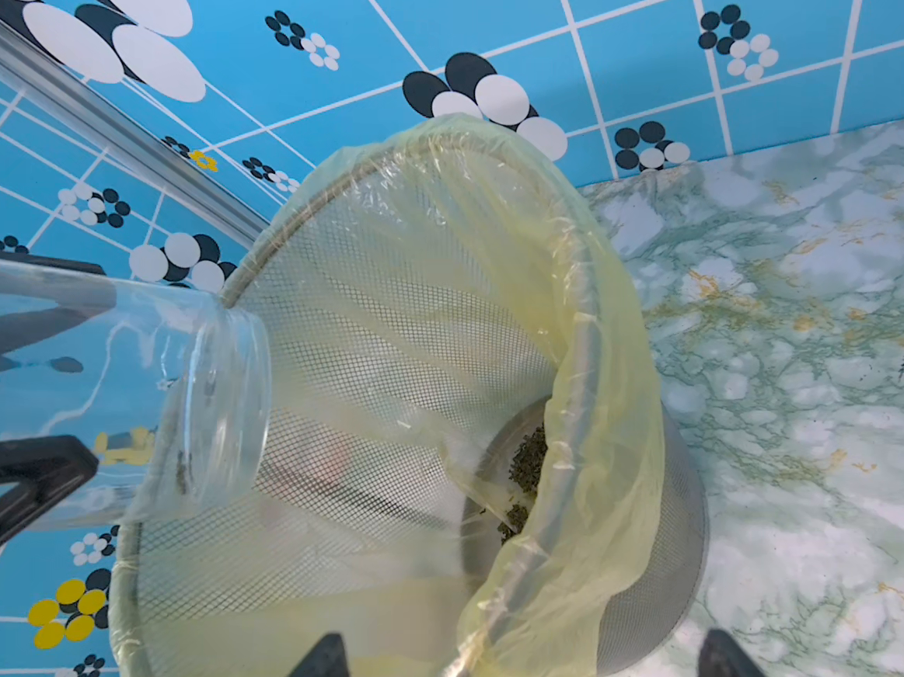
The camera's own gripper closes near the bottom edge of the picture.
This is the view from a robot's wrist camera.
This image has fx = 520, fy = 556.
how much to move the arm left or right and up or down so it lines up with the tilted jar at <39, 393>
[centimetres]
left 14.6 cm; up 0.9 cm
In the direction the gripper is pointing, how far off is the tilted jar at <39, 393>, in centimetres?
roughly 7.7 cm
